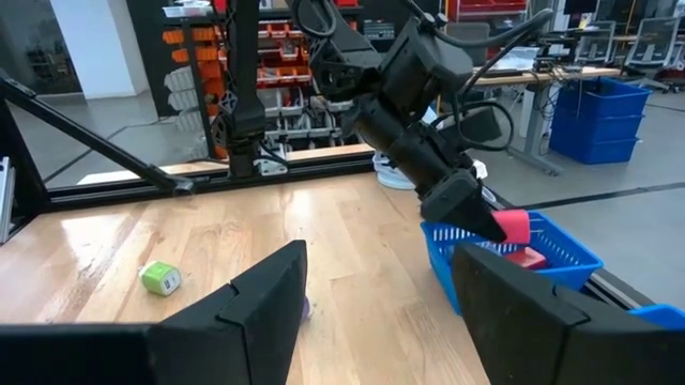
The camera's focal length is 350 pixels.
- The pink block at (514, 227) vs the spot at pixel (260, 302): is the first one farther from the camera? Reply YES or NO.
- YES
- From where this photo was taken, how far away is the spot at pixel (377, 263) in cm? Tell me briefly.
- It's roughly 44.4 centimeters from the lens.
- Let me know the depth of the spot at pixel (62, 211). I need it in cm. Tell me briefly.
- I'd estimate 61.6 centimeters.
